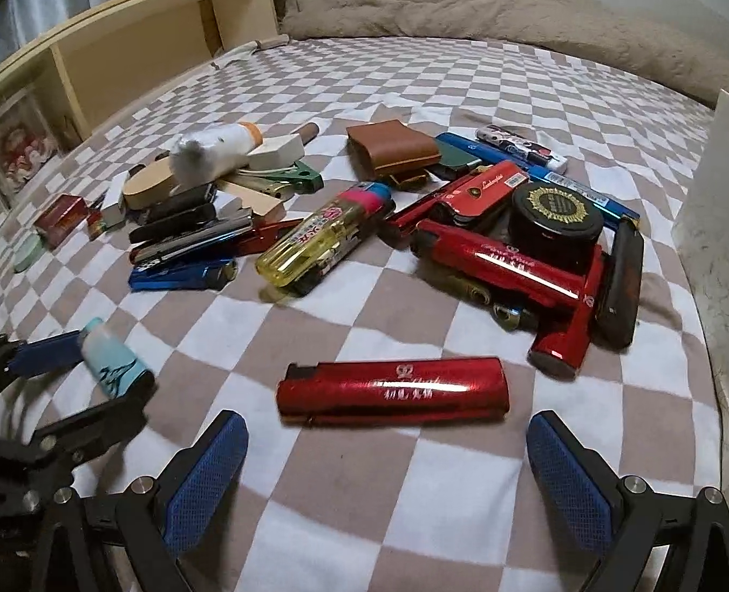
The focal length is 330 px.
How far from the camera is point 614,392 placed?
3.88 inches

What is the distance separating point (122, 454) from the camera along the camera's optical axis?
0.104m

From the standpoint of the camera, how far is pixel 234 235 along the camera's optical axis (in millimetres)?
177

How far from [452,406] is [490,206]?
107mm

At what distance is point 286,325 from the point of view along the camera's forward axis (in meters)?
0.143

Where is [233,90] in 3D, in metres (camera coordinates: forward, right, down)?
(0.474, -0.234, -0.362)

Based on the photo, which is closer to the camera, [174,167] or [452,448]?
[452,448]

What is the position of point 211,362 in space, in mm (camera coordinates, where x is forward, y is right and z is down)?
(134, -68, 28)

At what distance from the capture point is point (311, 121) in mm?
313

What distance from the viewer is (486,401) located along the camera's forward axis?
10.1cm

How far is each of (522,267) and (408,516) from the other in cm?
10.3

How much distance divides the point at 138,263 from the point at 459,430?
19.1 centimetres

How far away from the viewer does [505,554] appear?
0.070 m

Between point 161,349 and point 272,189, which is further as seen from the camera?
point 272,189

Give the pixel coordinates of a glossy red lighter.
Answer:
[394, 389]

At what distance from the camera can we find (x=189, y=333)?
148mm

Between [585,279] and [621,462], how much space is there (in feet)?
0.272

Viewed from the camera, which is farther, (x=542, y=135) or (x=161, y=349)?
(x=542, y=135)
